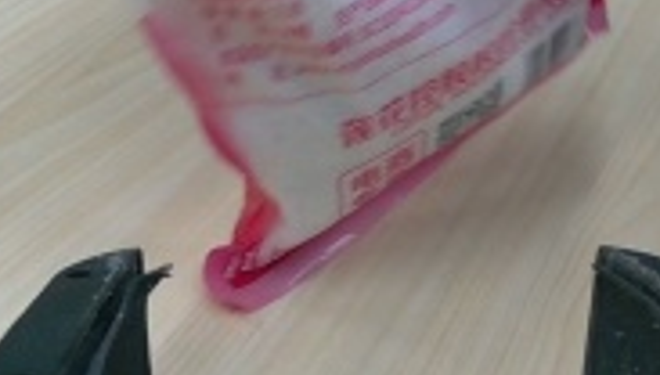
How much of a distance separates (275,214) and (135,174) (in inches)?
2.55

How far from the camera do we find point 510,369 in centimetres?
19.9

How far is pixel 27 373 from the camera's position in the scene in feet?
0.23

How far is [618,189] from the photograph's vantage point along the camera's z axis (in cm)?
25.9

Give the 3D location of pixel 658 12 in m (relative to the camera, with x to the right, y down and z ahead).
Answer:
(0.144, -0.076, 0.354)

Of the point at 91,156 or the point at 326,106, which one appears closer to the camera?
the point at 326,106

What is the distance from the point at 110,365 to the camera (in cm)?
8.2

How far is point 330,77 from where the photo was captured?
17.7cm

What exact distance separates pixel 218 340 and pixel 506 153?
0.12m

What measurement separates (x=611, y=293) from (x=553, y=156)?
179mm

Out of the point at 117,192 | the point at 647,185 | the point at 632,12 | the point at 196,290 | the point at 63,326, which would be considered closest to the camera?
the point at 63,326

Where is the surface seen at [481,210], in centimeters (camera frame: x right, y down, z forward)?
(4.7, 0.8, 24.4)

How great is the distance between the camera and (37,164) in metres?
0.24

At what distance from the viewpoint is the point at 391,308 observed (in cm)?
21.1

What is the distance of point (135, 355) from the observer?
9.3 cm

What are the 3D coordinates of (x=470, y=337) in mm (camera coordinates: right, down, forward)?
(37, 40, 206)

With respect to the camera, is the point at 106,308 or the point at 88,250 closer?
the point at 106,308

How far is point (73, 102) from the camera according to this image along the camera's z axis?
0.27 metres

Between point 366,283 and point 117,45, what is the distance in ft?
0.47

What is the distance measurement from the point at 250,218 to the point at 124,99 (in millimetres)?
91

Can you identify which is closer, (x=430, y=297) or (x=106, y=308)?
(x=106, y=308)

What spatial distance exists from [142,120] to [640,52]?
0.20m

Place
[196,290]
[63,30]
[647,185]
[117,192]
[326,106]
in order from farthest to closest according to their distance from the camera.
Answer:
[63,30] → [647,185] → [117,192] → [196,290] → [326,106]
